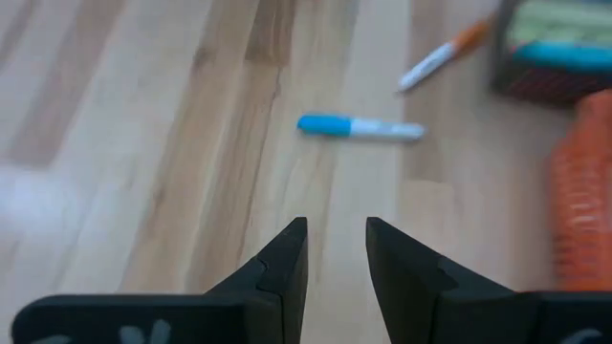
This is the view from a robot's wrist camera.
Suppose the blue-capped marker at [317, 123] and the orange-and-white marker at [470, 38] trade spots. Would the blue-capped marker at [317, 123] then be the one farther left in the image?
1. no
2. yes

1

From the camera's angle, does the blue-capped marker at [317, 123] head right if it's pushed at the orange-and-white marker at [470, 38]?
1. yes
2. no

1

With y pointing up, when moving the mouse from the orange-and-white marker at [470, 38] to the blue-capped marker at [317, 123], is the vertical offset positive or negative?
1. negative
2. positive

1

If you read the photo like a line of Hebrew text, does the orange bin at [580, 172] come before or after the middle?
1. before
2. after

1

